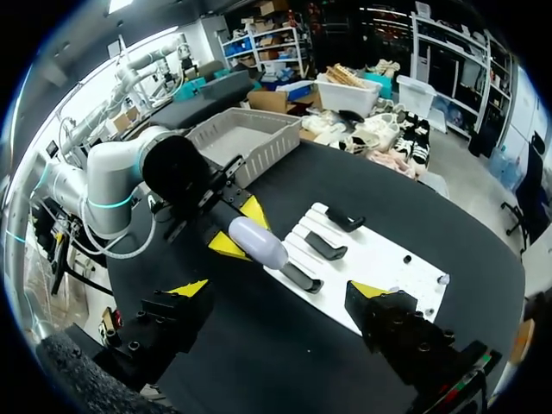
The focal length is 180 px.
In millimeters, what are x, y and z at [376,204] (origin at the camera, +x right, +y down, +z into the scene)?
(192, -23, 326)

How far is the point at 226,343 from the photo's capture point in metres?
0.229

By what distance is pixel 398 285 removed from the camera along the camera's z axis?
0.225 meters

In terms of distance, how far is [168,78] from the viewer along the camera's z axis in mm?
1191

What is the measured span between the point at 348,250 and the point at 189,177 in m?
0.255

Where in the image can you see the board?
(388, 262)

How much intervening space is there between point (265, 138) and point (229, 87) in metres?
0.905

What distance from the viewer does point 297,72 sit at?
2694 millimetres

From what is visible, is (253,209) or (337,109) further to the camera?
(337,109)

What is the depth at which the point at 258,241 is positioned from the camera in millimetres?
132

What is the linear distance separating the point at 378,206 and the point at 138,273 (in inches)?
22.22

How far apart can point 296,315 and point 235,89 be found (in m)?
1.415

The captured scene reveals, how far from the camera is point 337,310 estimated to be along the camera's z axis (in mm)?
229

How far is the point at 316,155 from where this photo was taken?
0.444 meters

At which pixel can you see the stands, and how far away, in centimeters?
(328,247), 26.4 centimeters

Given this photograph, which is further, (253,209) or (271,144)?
(271,144)

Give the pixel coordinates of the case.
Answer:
(258,242)

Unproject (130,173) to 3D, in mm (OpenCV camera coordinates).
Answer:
(-256, -74, 229)

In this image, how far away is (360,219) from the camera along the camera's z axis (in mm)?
267

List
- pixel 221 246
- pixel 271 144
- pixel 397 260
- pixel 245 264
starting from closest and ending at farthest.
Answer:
pixel 221 246 → pixel 397 260 → pixel 245 264 → pixel 271 144
